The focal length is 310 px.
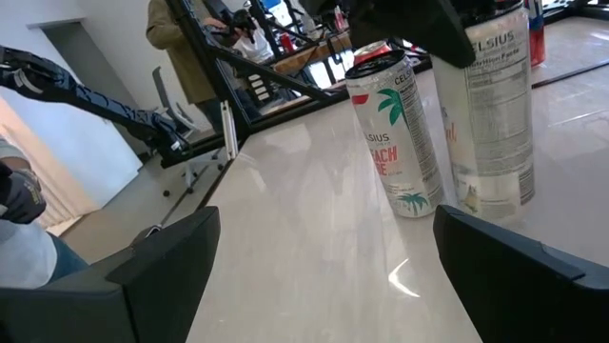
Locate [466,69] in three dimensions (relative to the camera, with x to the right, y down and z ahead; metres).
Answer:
(0.104, -0.065, 0.196)

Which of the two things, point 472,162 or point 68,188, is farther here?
point 68,188

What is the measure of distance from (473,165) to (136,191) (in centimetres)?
370.3

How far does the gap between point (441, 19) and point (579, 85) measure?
0.37 metres

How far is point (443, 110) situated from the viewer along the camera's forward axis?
0.23 metres

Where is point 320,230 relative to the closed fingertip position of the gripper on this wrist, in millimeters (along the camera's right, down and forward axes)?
(10, 53, 274)

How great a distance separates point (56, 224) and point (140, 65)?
6.740 feet

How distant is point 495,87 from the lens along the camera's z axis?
0.646ft

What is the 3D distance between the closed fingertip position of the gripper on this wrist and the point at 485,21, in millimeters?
160

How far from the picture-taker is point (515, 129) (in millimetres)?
211

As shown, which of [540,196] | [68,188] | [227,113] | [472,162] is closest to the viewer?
[472,162]

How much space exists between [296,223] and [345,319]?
0.17 meters

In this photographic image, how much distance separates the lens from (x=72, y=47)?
349.6 cm

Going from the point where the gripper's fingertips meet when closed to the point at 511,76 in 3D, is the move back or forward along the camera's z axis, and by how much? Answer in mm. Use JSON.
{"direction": "forward", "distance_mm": 84}

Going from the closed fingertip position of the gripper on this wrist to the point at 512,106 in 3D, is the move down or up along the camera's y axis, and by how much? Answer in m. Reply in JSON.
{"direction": "up", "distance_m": 0.062}

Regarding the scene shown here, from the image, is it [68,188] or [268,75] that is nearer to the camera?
[268,75]

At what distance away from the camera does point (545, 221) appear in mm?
264

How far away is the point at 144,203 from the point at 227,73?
102.74 inches

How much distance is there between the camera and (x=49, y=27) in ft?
10.71

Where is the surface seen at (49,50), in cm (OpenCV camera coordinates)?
(-263.3, -124.7, 316.2)

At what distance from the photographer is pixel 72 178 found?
124.19 inches

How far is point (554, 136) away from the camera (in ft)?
1.14

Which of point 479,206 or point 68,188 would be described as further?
point 68,188

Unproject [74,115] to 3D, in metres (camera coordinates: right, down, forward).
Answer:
(-2.444, -0.597, 3.265)

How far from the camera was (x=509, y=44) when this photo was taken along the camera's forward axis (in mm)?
183

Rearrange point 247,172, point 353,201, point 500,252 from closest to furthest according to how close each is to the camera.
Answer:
point 500,252 → point 353,201 → point 247,172

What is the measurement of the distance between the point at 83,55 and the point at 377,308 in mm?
4482
